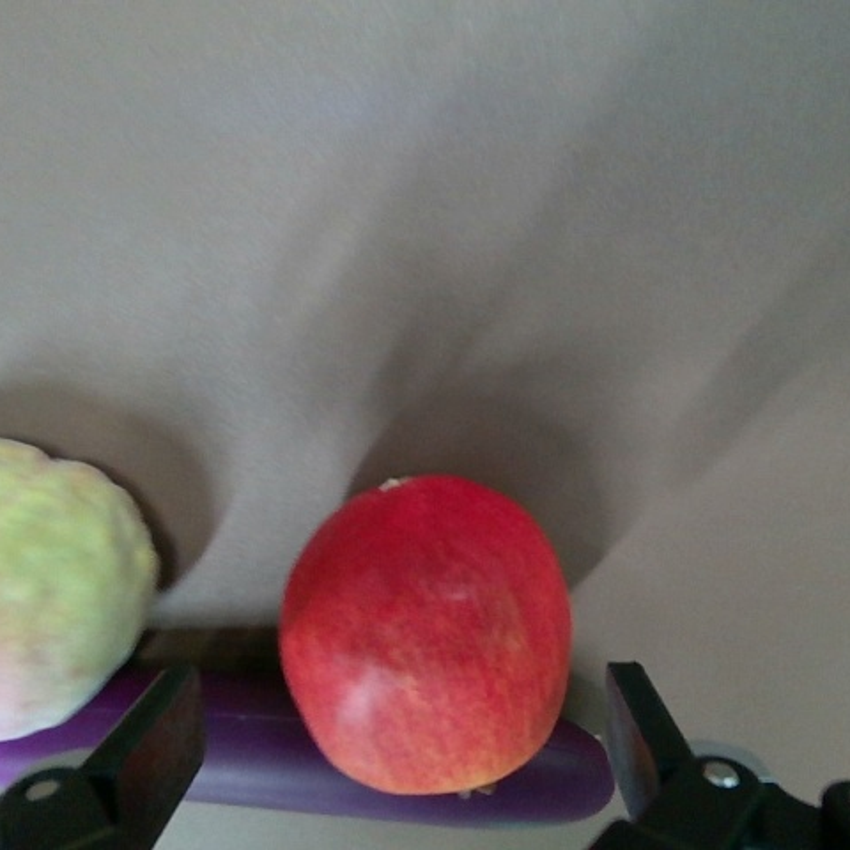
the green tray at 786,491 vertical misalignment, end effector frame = No green tray visible.
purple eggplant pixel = 216,771
